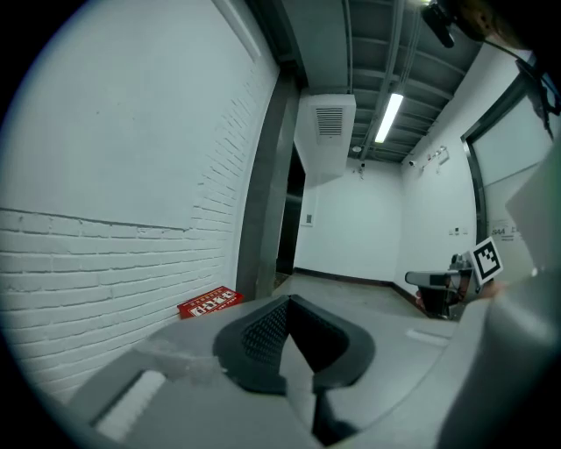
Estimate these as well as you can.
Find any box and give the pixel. (210, 303)
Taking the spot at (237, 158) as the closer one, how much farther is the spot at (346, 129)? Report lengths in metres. Along the optical axis, the spot at (346, 129) is offset behind the spot at (237, 158) by 0.72 m.
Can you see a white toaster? no
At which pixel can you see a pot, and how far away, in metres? I don't see any pot in this image.
